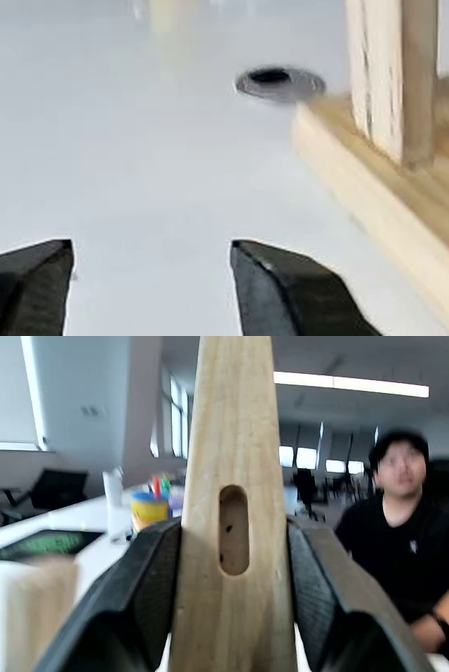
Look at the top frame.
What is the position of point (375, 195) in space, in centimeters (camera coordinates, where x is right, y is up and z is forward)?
(6.3, -1.2, 21.9)

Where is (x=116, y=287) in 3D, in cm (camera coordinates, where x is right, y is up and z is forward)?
(-4.5, -5.0, 19.7)

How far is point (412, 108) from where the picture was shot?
0.21m

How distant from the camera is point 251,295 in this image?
84mm

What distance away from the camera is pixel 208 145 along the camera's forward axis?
0.29 metres

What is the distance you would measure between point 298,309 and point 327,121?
196 mm

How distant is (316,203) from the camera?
0.813 feet

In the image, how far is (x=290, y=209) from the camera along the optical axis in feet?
0.80

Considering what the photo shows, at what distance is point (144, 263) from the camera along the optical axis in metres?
0.21

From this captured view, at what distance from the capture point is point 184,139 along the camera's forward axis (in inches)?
11.79

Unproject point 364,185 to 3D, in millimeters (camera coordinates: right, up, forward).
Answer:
(60, -9, 225)

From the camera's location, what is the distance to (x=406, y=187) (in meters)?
0.22

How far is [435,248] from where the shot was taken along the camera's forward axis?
0.627ft
